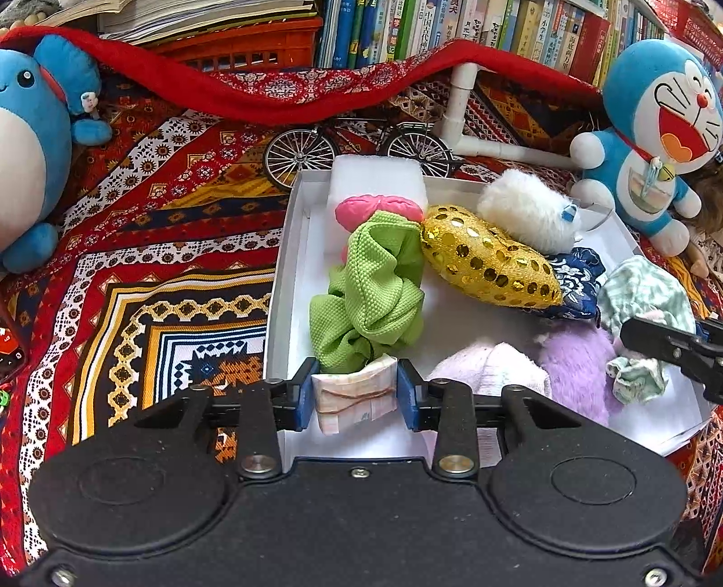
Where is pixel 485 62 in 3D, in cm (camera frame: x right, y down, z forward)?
(12.5, -22.1, 26.5)

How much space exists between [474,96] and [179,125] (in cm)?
31.6

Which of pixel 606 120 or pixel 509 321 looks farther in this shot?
pixel 606 120

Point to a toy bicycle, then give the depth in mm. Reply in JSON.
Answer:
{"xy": [401, 127], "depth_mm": 304}

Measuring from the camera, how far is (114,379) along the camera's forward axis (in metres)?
0.149

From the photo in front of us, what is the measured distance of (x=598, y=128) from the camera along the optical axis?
303 mm

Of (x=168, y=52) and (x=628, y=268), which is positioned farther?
(x=168, y=52)

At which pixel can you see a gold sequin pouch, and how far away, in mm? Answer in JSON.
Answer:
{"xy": [484, 258], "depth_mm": 148}

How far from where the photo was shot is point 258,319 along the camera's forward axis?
0.192 metres

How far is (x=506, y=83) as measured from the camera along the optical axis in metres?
0.314

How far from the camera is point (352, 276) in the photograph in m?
0.142

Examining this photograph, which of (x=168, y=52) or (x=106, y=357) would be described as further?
(x=168, y=52)

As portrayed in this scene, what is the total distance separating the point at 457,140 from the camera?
33.9cm

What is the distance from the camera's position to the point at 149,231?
0.231 m

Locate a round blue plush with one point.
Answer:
[27,149]

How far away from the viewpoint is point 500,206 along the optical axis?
199mm

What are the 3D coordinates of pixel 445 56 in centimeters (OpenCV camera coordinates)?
(8.4, -22.2, 26.5)

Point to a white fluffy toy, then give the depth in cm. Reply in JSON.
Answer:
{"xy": [524, 217], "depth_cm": 19.2}

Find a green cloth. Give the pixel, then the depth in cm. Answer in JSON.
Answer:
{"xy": [375, 289], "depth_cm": 14.3}

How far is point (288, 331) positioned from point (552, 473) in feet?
0.482

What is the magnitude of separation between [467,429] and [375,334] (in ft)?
0.239

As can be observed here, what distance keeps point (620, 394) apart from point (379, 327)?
14.2 centimetres

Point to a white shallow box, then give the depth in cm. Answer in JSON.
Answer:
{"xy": [289, 253], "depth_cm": 19.8}
